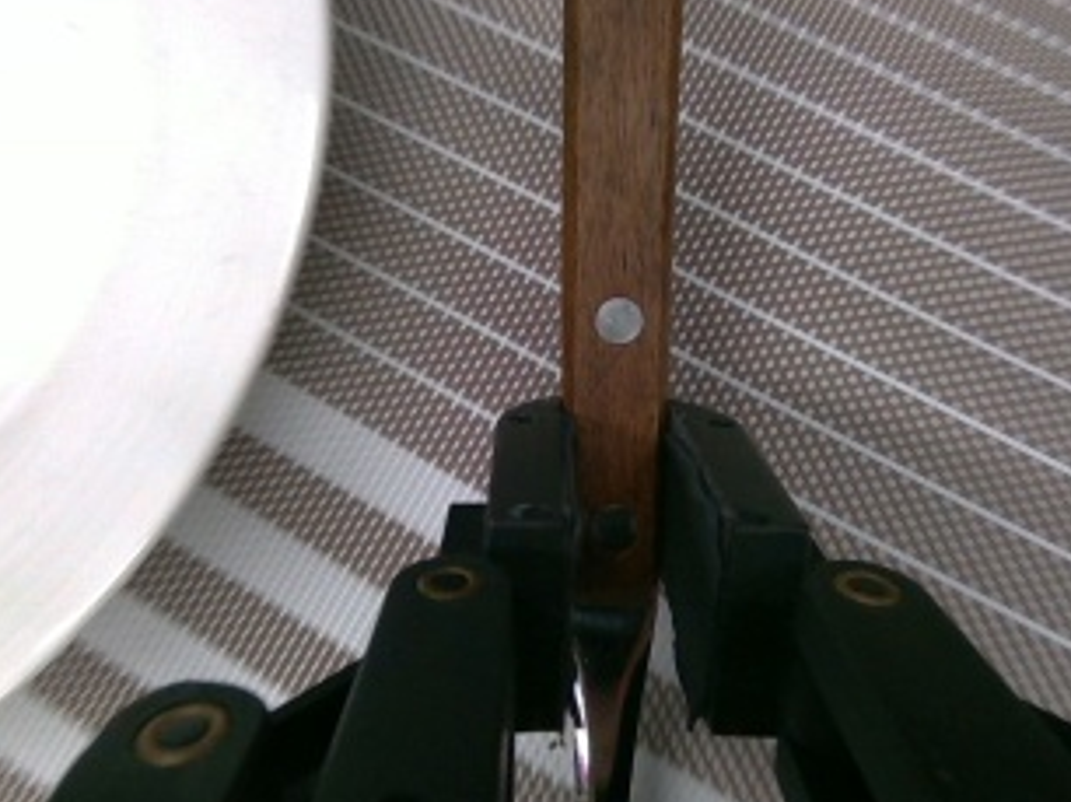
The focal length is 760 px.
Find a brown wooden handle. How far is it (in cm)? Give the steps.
Pixel: (624, 386)
Opposite edges: (565, 294), (666, 294)
Apparent span = 666 - 565 = 101 px
Physical span ≈ 1.1 cm
Distance from the camera = focal length × physical span / apparent span = 760 × 1.1 / 101 = 8.3 cm
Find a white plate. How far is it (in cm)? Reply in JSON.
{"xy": [61, 134], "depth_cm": 14.0}
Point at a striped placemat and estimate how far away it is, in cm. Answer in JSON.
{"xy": [978, 162], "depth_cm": 13.7}
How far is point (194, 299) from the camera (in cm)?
10.9
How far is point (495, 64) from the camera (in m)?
0.144
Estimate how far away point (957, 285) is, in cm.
13.3
